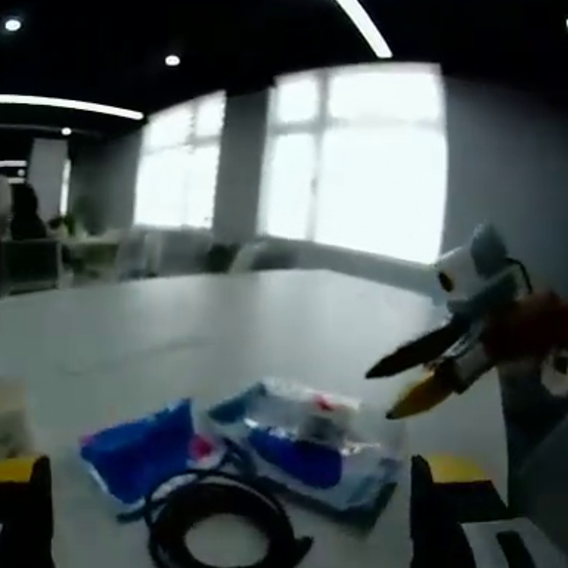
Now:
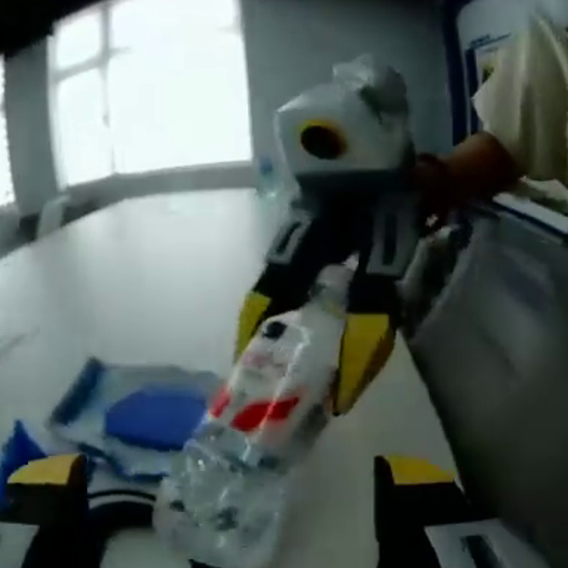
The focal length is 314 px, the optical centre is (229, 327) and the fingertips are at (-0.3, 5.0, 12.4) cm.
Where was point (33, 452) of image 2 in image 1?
[184, 426]
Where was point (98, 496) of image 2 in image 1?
[216, 475]
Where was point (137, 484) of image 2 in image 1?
[257, 482]
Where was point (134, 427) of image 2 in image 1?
[271, 443]
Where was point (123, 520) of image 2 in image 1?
[233, 506]
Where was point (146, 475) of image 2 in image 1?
[269, 480]
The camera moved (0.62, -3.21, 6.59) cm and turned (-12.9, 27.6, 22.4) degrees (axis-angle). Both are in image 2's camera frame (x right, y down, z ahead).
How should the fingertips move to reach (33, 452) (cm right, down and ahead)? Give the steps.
Same point in image 1: (184, 426)
Lens distortion: too large to triangulate
Depth by eye: about 20.6 cm
Right of the camera: about -16.1 cm
Down from the camera: about 10.3 cm
From the fingertips = (right, down, depth) - fingertips = (-16.1, 10.3, 20.6) - (-0.3, 5.0, 12.4) = (-15.8, 5.3, 8.2) cm
Would closing now pinch that exact spot? no
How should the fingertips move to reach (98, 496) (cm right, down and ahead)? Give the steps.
Same point in image 1: (216, 475)
Lens distortion: too large to triangulate
Depth by eye: about 18.3 cm
Right of the camera: about -9.2 cm
Down from the camera: about 11.9 cm
From the fingertips = (right, down, depth) - fingertips = (-9.2, 11.9, 18.3) - (-0.3, 5.0, 12.4) = (-8.9, 6.9, 5.9) cm
Would closing now pinch that exact spot? no
